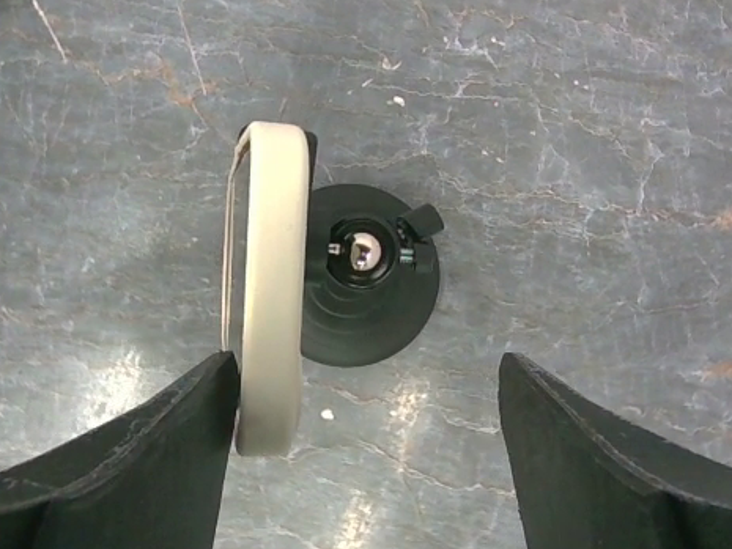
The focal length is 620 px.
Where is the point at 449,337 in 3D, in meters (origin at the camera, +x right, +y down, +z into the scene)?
(0.053, 0.040, 0.387)

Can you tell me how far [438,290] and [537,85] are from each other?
0.150 m

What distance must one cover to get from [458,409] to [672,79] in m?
0.259

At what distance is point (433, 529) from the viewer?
381 millimetres

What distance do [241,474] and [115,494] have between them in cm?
31.7

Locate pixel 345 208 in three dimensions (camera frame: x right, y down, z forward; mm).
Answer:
(-12, -40, 374)

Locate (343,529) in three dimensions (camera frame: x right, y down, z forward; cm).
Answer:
(-1.4, 15.8, 37.9)

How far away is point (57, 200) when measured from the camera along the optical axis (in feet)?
1.254

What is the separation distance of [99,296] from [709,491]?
1.224ft

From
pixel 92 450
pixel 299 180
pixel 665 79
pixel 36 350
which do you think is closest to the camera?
pixel 92 450

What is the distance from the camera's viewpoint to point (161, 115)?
38.7cm

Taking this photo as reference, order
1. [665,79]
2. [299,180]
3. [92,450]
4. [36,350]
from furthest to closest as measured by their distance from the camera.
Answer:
[665,79], [36,350], [299,180], [92,450]

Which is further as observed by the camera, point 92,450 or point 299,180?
point 299,180

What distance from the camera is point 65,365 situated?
377mm

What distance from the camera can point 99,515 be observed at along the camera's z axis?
0.074 meters

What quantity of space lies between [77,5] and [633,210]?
37.8 centimetres

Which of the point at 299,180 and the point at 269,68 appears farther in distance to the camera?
the point at 269,68

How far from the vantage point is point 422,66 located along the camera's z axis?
396 millimetres

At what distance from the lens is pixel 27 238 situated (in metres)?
0.381

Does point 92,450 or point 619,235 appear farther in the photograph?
point 619,235

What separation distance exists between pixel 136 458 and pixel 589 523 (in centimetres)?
6.4

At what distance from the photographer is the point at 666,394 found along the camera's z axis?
0.391 m

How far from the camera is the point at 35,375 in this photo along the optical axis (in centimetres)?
37.7
